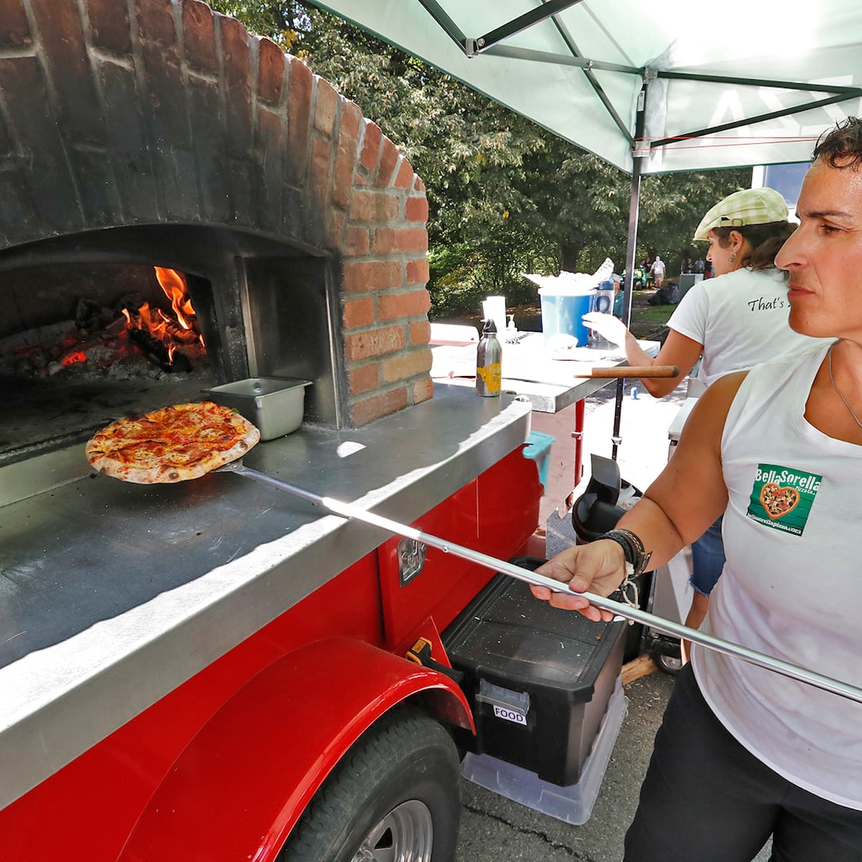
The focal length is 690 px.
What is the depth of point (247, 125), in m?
1.120
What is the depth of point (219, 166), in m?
1.100
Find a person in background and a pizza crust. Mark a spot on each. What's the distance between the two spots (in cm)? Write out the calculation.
Person in background: pixel (719, 333), depth ≈ 180.5 cm
Pizza crust: pixel (171, 443), depth ≈ 117.2 cm
Offset across the image ≈ 121.0 cm
Depth offset = 180.5 - 117.2 = 63.3 cm
Total distance = √(offset across the image² + depth offset²) = √(121.0² + 63.3²) = 136.6 cm
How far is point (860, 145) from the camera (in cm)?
83.2
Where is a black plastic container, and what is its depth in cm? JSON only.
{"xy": [534, 677], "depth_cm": 131.2}
